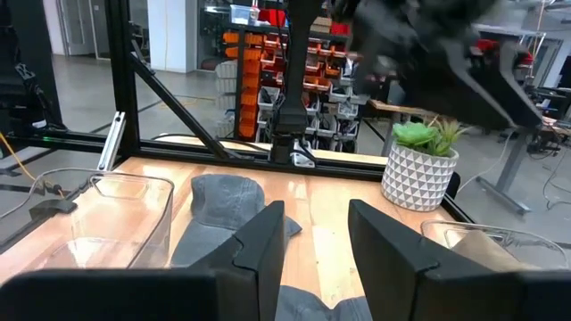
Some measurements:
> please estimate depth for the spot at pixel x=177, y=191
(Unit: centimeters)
About 55.2 cm
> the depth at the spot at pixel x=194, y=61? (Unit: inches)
About 196.0 in
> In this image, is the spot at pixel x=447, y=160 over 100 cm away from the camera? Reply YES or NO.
NO
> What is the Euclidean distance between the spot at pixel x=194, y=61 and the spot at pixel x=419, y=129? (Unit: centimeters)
About 507.5 cm
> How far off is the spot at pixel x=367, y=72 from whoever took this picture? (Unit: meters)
About 0.211 m
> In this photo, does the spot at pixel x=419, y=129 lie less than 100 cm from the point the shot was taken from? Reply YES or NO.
YES
